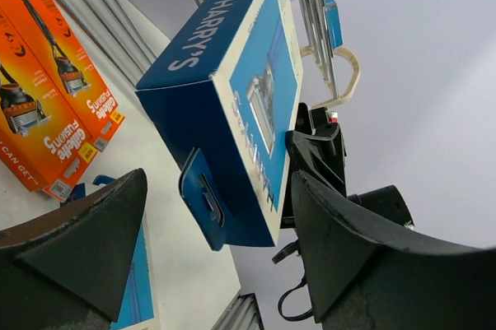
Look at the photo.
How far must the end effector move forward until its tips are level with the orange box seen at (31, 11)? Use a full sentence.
In the pointing direction, the distance still to close between the jaws and the orange box seen at (31, 11) is 257 mm.

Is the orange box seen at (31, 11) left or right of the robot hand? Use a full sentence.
Aligning the TCP with the orange box seen at (31, 11) requires a shift to the left.

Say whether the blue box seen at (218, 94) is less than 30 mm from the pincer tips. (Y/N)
N.

